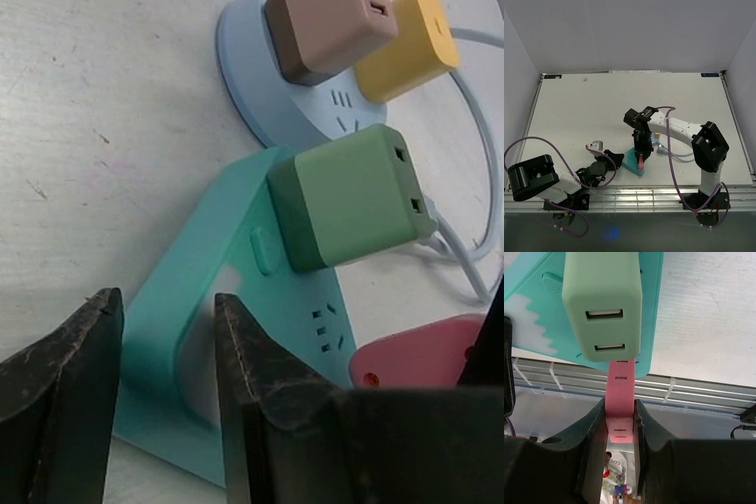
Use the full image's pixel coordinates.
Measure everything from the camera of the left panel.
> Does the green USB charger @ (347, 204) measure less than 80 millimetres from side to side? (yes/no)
Yes.
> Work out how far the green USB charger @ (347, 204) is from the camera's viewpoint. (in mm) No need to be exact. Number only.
181
